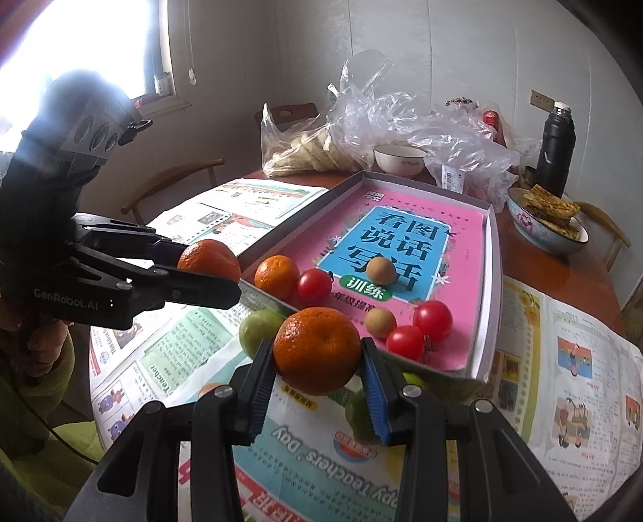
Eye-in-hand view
If I'm looking through this camera, how far away is point (178, 175)? In inches, please.

34.1

distance from camera to point (267, 119)? In inches, please.

16.2

What's the z-distance of point (298, 133) from the camera? In inches, please.

18.6

